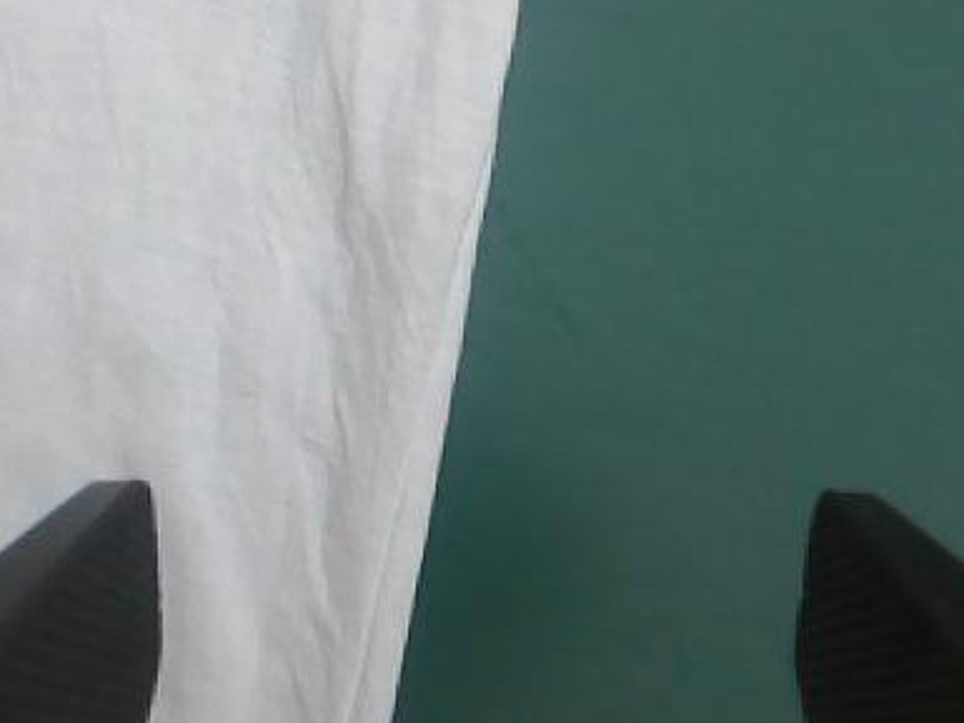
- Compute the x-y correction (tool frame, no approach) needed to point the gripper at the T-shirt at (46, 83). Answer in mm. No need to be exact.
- left by 91 mm; up by 13 mm
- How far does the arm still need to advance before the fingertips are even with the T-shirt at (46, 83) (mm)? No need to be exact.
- roughly 154 mm
